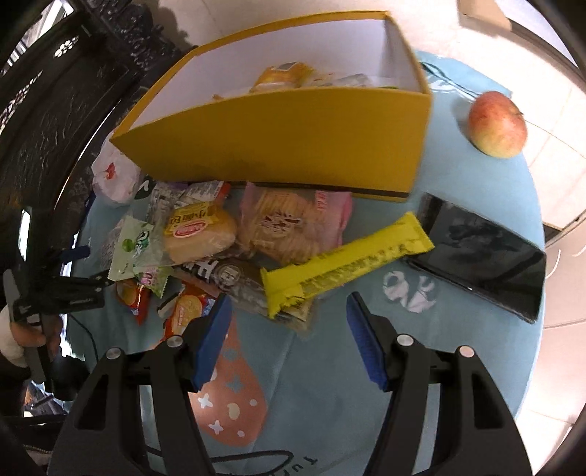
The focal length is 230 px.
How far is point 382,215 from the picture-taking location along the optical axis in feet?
0.632

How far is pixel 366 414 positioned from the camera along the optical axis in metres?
0.135

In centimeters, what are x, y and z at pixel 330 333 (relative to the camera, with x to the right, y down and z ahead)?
(3.2, 7.6, 17.1)

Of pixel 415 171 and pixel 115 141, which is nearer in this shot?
pixel 415 171

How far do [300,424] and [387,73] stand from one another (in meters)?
0.439

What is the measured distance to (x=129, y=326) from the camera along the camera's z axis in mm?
226

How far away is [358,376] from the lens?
0.151m

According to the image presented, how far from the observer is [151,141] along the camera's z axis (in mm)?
183

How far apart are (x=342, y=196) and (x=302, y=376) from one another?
15.7 cm

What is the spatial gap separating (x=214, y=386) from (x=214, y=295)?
94 mm

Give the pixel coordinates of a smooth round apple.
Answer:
(498,125)

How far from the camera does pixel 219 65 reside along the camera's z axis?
0.960ft

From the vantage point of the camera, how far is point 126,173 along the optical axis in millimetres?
299

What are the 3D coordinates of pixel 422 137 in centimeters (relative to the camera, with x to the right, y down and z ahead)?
(8.2, -6.4, 11.3)

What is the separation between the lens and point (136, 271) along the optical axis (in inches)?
8.19

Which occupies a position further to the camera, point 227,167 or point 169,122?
point 227,167

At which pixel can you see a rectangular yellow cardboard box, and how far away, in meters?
[286, 147], 0.161 meters

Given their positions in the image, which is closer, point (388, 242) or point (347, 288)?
point (388, 242)

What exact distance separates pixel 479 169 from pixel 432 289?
150 millimetres

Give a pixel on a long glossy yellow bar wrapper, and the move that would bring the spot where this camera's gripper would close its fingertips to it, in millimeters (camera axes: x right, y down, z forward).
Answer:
(348, 260), offset (37, -23, 18)

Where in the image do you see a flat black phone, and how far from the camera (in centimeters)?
(483,253), 14.4 centimeters
